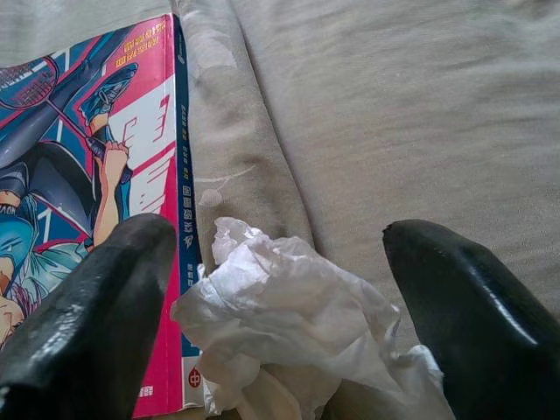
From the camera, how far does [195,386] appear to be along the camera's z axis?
0.13 m

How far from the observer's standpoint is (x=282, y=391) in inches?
4.68

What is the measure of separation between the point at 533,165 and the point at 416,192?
50 mm

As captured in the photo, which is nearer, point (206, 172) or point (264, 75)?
point (206, 172)

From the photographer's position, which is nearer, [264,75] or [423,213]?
[423,213]

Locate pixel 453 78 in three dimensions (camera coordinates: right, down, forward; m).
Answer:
(0.086, -0.065, 0.172)

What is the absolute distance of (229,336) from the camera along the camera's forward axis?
96mm

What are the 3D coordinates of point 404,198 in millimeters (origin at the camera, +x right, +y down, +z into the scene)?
(54, -5, 153)

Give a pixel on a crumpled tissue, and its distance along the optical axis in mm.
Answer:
[289, 306], 82 mm

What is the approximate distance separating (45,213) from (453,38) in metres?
0.23

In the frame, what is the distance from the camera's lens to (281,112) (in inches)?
7.18

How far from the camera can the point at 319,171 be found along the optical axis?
0.17 meters

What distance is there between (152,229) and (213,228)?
6.3 centimetres

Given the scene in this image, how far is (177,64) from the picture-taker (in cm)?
19.4

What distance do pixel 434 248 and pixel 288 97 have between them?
5.16 inches

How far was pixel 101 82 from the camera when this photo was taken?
0.20 m

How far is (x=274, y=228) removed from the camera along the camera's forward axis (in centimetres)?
14.6
